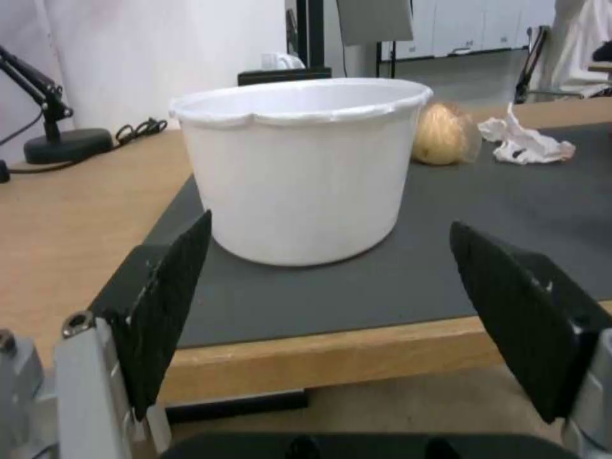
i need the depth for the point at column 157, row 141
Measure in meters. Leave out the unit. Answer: 0.663
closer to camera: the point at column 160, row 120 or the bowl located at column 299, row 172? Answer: bowl located at column 299, row 172
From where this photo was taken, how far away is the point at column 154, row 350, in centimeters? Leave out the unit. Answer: 8.6
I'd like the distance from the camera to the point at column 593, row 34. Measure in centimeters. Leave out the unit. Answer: 163.9
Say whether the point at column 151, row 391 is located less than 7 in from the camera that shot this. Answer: yes
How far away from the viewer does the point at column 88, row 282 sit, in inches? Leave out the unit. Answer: 9.6
